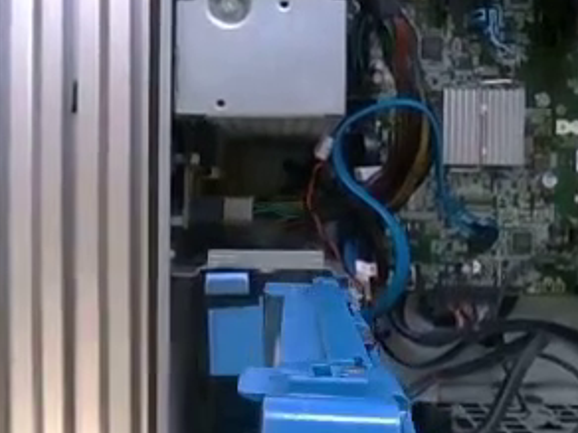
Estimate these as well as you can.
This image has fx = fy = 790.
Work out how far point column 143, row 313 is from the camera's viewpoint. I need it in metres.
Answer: 0.46
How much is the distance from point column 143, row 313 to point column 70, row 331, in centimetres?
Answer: 4
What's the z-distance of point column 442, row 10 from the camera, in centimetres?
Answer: 43
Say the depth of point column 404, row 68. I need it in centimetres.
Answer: 36
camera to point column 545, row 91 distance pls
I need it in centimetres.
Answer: 43
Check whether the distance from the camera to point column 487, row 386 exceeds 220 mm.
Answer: Yes
